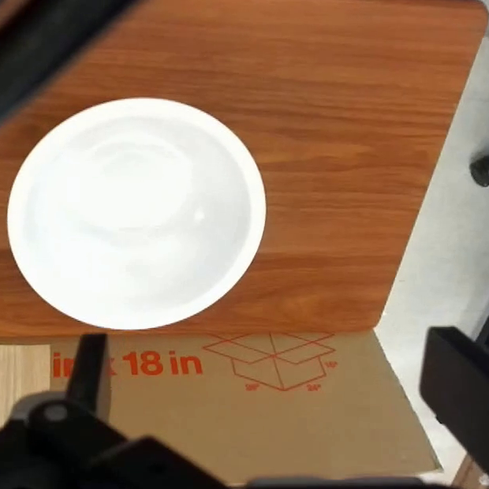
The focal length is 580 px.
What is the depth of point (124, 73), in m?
0.466
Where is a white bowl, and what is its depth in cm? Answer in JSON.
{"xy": [136, 229], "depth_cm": 54.3}
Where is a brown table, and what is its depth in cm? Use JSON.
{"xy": [334, 95], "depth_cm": 49.8}
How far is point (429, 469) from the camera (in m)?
0.542
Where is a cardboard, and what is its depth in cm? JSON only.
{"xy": [342, 426], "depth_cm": 57.1}
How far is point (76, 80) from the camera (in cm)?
46.4
